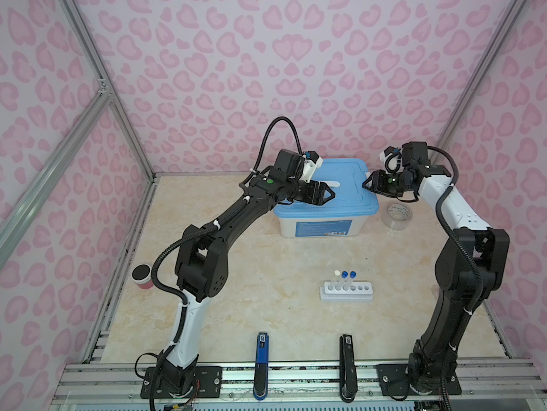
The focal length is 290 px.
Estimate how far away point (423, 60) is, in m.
0.915
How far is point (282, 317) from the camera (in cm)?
85.6
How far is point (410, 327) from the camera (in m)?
0.837
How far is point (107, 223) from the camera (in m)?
0.986
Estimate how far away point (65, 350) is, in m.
0.775
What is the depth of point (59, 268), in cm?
76.5
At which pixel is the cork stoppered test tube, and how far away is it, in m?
(337, 273), 0.769 m
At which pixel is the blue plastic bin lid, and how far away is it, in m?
(346, 177), 0.966 m
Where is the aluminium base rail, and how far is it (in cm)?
(486, 386), 74.2 cm
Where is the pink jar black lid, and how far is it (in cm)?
(141, 275), 88.5 cm
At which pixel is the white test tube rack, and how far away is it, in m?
(358, 291), 0.858 m
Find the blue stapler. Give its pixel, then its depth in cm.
(261, 378), 70.9 cm
